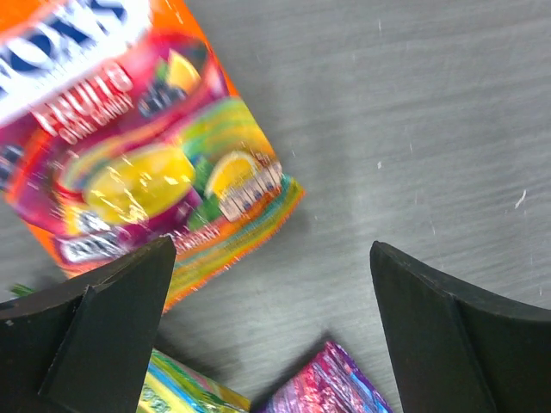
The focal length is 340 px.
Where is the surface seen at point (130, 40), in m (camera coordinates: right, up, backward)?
(-0.066, 0.076, -0.152)

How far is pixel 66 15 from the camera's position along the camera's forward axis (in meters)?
0.147

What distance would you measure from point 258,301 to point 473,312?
14.4 centimetres

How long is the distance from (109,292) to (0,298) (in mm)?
140

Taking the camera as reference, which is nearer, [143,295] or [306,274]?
[143,295]

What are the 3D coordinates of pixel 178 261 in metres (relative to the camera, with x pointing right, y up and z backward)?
(-0.047, -0.026, -0.164)

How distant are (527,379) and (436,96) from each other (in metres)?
0.180

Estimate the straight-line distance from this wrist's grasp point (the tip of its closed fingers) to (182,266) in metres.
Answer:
0.047

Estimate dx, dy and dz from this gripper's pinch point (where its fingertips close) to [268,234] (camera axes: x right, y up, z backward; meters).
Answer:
(-0.002, 0.003, -0.030)

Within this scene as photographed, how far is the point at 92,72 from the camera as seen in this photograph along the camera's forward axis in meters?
0.147

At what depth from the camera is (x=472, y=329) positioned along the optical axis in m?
0.073

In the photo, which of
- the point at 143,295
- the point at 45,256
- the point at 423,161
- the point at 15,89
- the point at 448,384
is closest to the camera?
the point at 448,384

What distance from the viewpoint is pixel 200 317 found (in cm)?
19.9

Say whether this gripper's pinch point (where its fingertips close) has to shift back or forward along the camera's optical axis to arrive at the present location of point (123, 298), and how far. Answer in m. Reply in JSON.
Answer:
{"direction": "back", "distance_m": 0.048}

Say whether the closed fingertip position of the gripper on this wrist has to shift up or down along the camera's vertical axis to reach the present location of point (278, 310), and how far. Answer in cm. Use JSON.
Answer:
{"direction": "down", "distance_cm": 4.5}

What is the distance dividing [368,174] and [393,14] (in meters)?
0.093

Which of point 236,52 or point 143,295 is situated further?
point 236,52

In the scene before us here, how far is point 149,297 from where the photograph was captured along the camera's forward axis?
122 mm

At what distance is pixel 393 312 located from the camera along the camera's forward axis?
120 millimetres

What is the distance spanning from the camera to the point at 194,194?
16.0cm

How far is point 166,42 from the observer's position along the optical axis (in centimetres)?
15.5

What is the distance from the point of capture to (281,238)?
7.87 inches

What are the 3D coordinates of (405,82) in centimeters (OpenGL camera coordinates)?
(7.7, 7.4, -19.8)

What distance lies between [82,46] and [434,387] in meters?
0.185

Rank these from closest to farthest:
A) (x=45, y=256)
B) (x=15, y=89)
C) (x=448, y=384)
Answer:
(x=448, y=384) < (x=15, y=89) < (x=45, y=256)

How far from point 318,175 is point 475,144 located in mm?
103
